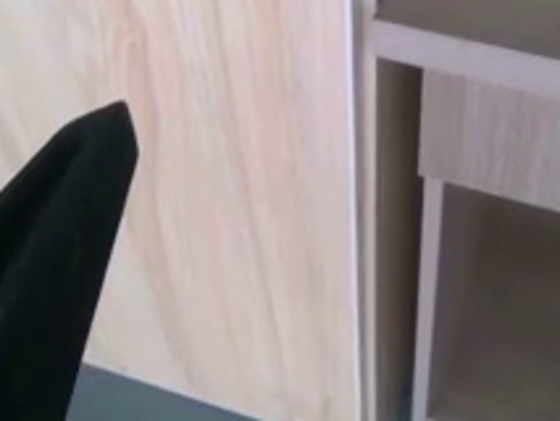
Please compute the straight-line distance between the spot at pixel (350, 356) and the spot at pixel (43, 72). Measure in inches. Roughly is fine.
Approximately 14 in
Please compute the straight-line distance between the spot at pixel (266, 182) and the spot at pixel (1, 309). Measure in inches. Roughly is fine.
Approximately 22 in
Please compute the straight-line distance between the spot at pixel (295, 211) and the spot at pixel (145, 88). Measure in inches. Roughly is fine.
Approximately 6 in
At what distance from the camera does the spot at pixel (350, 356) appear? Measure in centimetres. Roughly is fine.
Approximately 80 cm
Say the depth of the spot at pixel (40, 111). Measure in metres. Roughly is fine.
Approximately 0.69 m
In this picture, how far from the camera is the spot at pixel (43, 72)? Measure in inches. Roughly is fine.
Approximately 26 in
